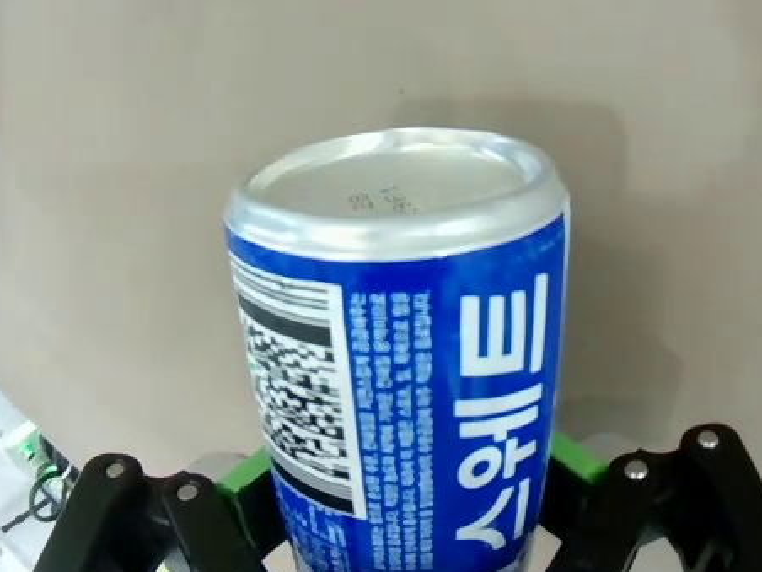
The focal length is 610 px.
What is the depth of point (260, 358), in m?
0.084
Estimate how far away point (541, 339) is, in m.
0.079
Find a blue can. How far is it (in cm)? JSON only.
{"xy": [400, 324], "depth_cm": 7.2}
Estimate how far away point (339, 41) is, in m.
0.139
